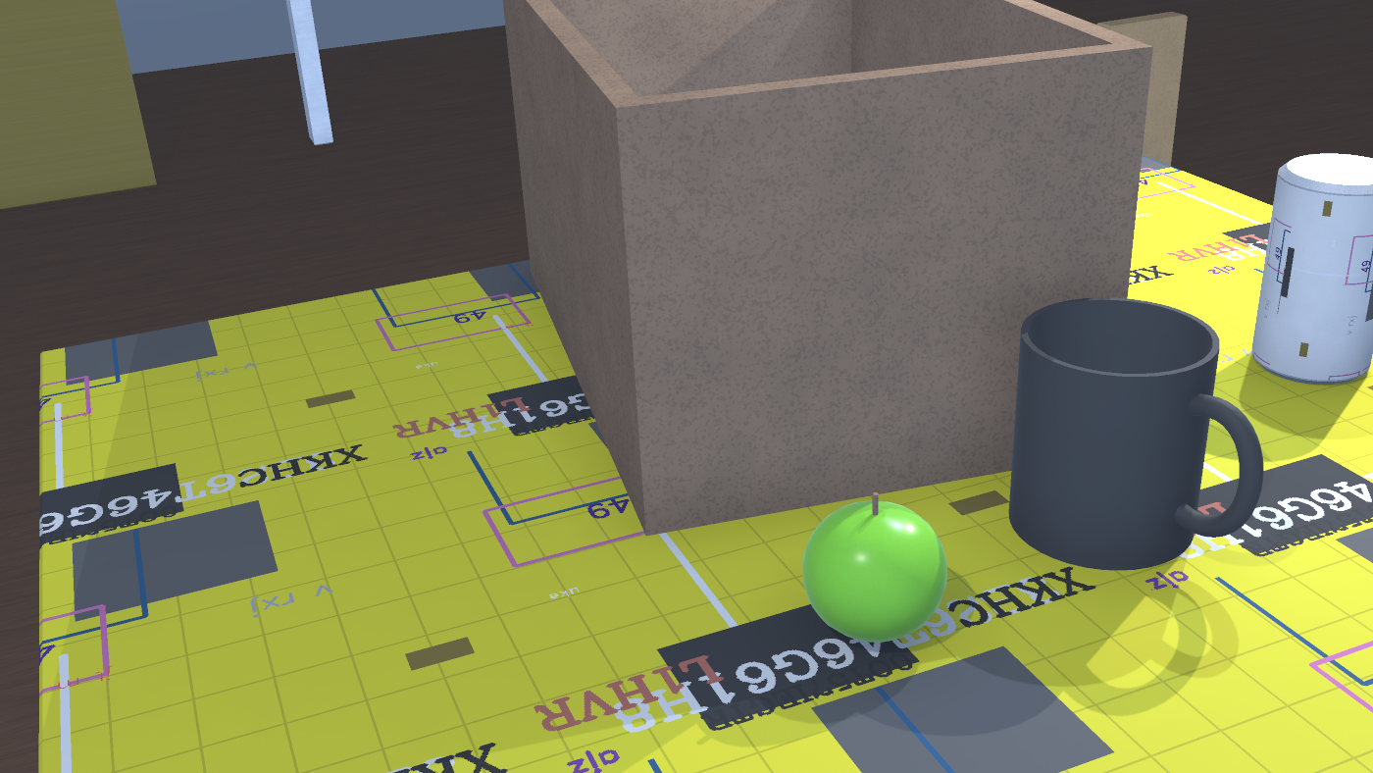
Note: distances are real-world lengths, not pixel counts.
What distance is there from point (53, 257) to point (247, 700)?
296.7 cm

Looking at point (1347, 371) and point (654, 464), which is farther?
point (1347, 371)

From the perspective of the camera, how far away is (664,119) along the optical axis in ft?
2.010

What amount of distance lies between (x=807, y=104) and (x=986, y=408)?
7.73 inches

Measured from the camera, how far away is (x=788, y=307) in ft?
2.192

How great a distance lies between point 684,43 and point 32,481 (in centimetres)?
173.5

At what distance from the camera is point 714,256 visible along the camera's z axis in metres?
0.647

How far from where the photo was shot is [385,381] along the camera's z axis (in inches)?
34.62

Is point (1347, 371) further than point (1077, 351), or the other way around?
point (1347, 371)

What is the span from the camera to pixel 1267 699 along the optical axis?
57.0 cm

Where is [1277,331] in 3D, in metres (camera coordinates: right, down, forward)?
(0.346, -0.032, 0.814)

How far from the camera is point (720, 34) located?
38.59 inches

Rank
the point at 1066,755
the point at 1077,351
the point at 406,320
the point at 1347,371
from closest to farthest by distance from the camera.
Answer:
the point at 1066,755 < the point at 1077,351 < the point at 1347,371 < the point at 406,320

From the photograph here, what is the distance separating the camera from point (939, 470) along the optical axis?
73.2cm

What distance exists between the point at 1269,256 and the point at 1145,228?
0.820 ft

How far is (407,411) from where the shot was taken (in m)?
0.840

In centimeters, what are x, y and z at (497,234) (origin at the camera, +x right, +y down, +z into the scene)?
(-43.9, -35.2, 323.5)
